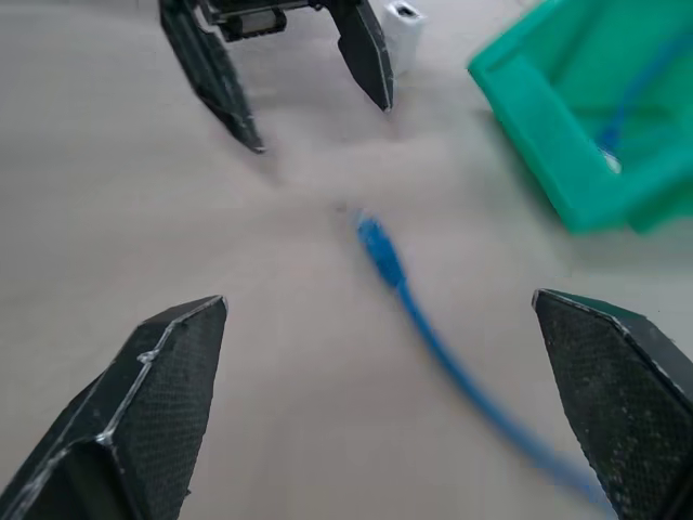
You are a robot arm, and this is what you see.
[request] How much larger is the depth of the point at x=549, y=139 than that of the point at x=167, y=489 in cm? A rough figure will do. Just the number.
[reply] 15
[request] How much larger is the depth of the point at x=397, y=351 than that of the point at x=609, y=453 in cm? A rough figure will do. Just the number.
[reply] 9
[request] How much larger is the depth of the point at x=509, y=145 than that of the point at x=630, y=316 in cm? A rough figure will do. Just the number.
[reply] 18
[request] Camera distance of the point at x=592, y=413 in cm? A rough figure will do. Just the number.
[reply] 8
